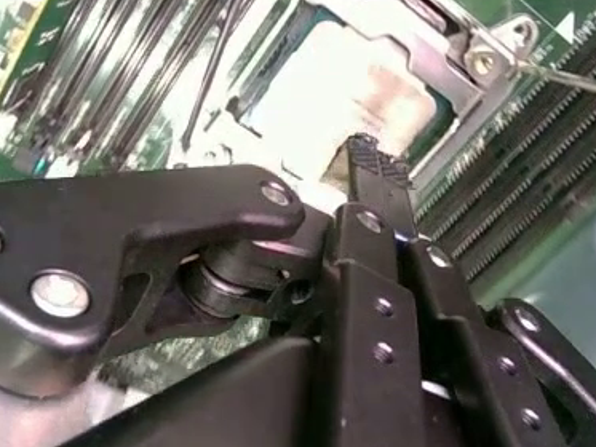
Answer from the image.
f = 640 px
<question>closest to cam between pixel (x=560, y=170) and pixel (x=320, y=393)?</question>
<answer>pixel (x=320, y=393)</answer>
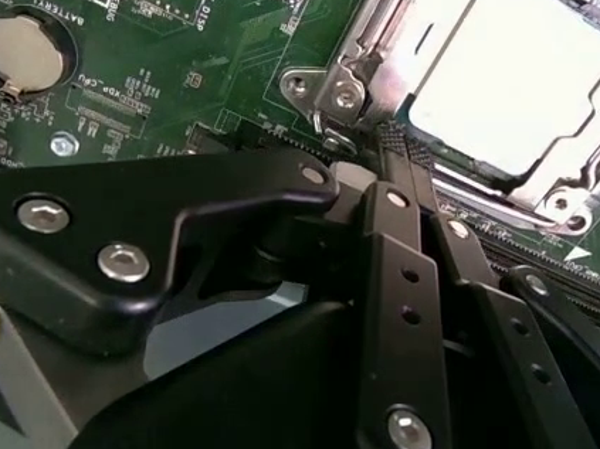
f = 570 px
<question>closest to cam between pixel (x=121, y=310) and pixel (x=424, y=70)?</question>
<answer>pixel (x=121, y=310)</answer>
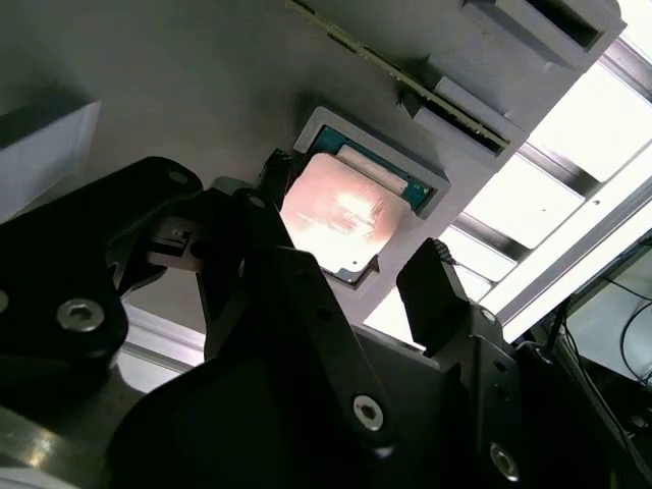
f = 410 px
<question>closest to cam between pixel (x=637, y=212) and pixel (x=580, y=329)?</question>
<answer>pixel (x=637, y=212)</answer>
